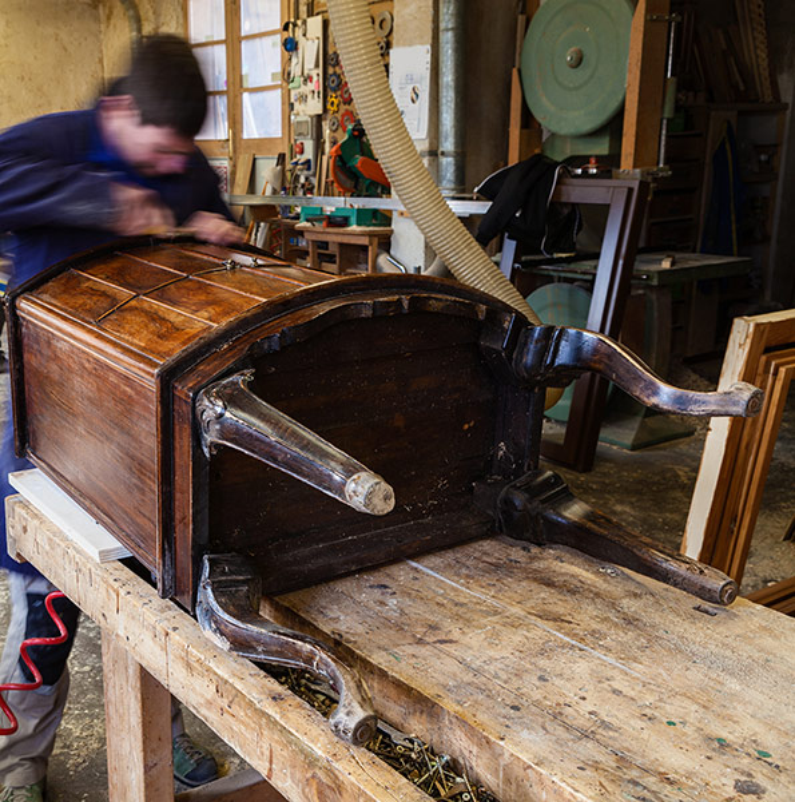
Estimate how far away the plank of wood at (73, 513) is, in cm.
146.9
